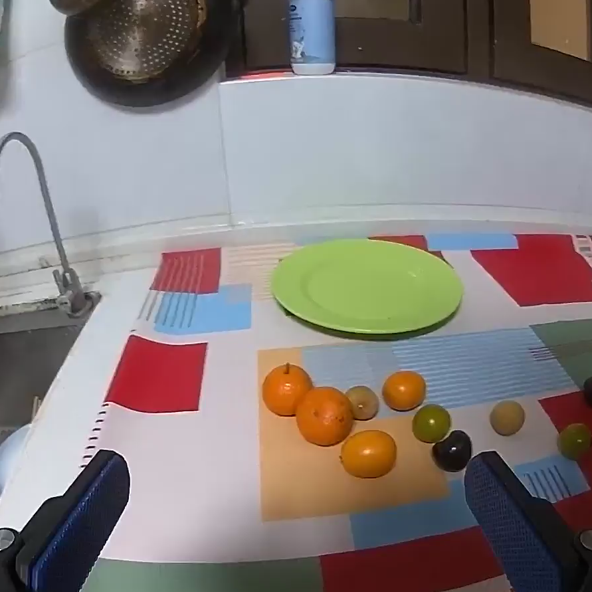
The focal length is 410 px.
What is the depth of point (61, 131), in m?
0.445
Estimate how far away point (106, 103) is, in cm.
43.4
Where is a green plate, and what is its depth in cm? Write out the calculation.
Pixel: (365, 285)
Edge pixels: (271, 274), (461, 300)
Span in the image = √((461 − 271)² + (300 − 274)²) = 192 px
Physical span ≈ 21.9 cm
Depth = focal length × physical span / span in the image = 410 × 21.9 / 192 = 46.8 cm
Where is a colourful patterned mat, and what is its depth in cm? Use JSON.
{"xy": [369, 578], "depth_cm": 20.6}
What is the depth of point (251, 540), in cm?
23.0
